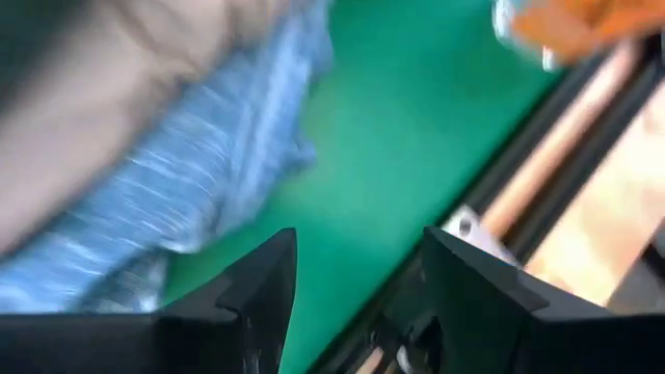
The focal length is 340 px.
depth margin the surface at (339, 107) over the surface at (25, 289) = 105 millimetres
the surface at (365, 169) camera distance = 259 millimetres
foreground pick, the surface at (301, 259) vs the surface at (116, 128) = the surface at (116, 128)
camera range gap the surface at (391, 165) over the surface at (124, 285) = 82 millimetres
